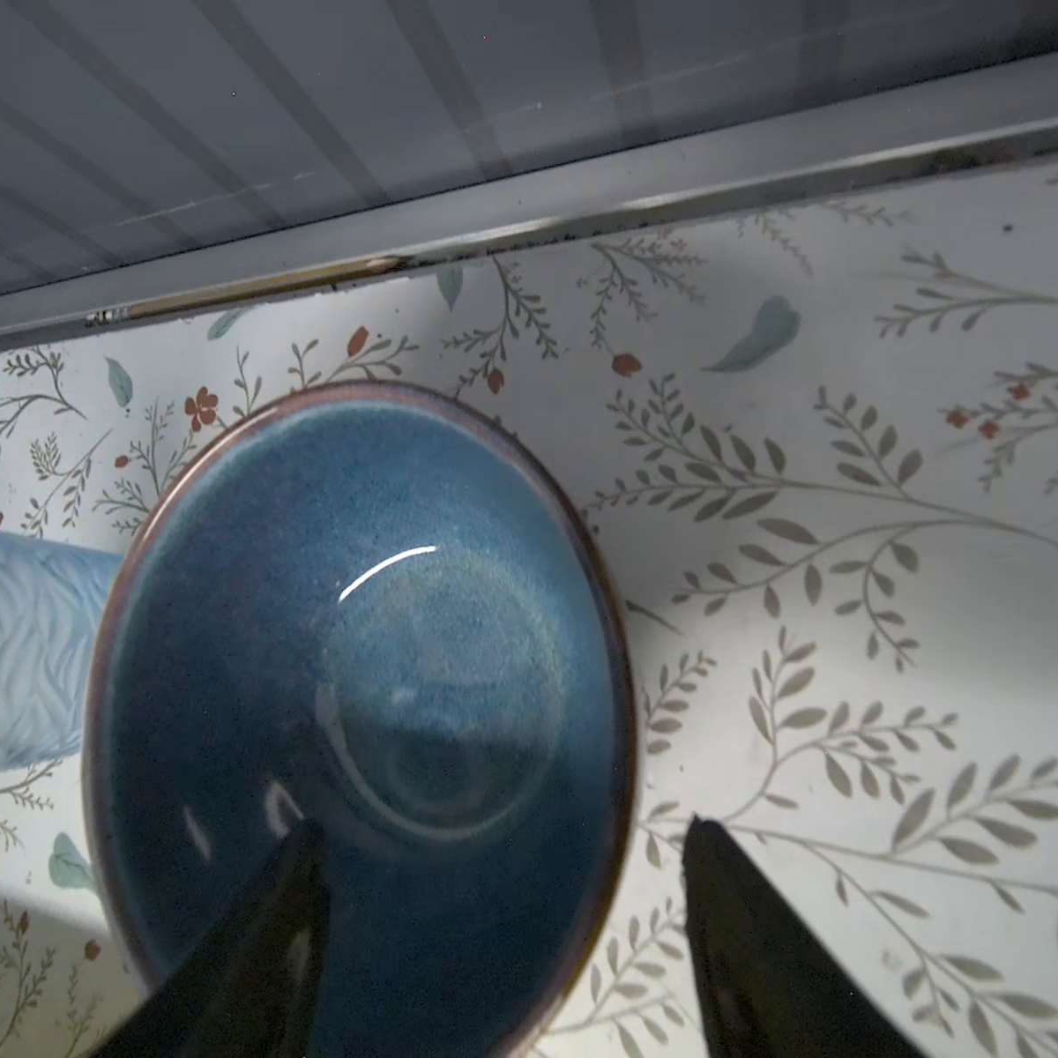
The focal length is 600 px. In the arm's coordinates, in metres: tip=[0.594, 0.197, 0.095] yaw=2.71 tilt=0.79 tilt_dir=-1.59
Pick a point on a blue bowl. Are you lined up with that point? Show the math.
Blue bowl: pixel (361, 659)
Spot straight below the gripper: (609, 775)
Gap right in the image ≈ -0.079 m
Gap up in the image ≈ 0.031 m
Image right, in the arm's axes = (cos(yaw), sin(yaw)) = (cos(2.71), sin(2.71)) = (-0.908, 0.418)
Image up, in the arm's axes = (-sin(yaw), cos(yaw)) = (-0.418, -0.908)
Move = gap right · image right + gap up · image up = -0.079 · (-0.908, 0.418) + 0.031 · (-0.418, -0.908) = (0.059, -0.061) m
Target = tip + move = (0.594, 0.197) + (0.059, -0.061) = (0.653, 0.136) m
Distance to move = √(0.059² + (-0.061)²) = 0.085 m
Lined up (within 0.02 m)? 0.085 ≥ 0.02, so no
